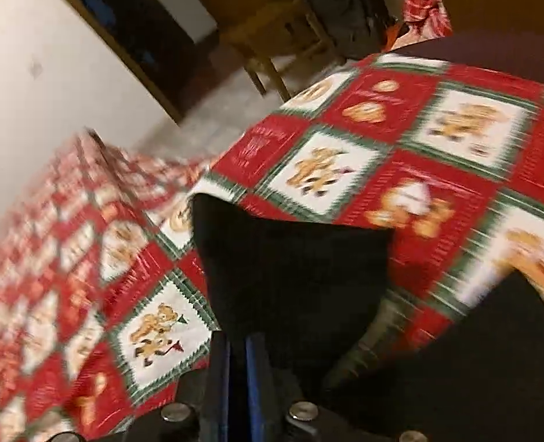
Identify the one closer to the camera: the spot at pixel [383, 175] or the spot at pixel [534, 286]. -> spot at pixel [534, 286]
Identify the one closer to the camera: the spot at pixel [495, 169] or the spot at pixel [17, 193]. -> spot at pixel [495, 169]
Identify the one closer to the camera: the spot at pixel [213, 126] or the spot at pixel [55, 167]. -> spot at pixel [55, 167]
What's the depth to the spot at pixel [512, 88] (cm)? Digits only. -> 26.2
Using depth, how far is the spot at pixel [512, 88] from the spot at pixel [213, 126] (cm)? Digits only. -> 202.0
